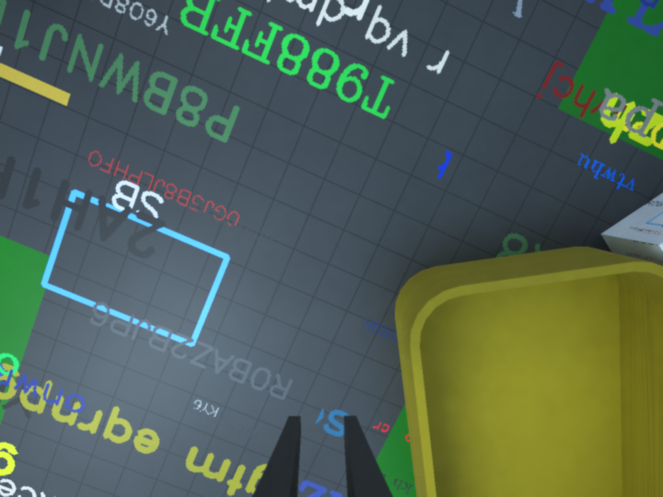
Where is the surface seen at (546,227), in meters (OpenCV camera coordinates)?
(0.107, -0.010, 0.192)

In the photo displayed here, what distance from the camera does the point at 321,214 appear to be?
19.0 cm

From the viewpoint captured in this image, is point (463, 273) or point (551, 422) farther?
point (551, 422)

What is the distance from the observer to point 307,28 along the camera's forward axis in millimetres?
176

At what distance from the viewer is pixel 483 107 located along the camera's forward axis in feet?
0.597

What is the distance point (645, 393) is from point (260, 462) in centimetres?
19.9

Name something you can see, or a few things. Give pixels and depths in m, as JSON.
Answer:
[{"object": "tray", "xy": [535, 375], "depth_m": 0.202}]

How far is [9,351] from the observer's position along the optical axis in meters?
0.201

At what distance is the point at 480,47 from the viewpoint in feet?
0.582

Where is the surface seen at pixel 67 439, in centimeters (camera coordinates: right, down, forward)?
(-14.4, 10.4, 20.9)

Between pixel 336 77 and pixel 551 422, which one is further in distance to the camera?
pixel 551 422

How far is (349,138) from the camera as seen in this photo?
18.4 centimetres

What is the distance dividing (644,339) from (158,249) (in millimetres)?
239

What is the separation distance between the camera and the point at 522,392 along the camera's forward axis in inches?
8.01

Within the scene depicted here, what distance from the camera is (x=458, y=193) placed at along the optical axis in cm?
18.9

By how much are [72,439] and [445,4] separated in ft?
0.956

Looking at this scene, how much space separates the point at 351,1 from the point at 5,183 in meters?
0.186
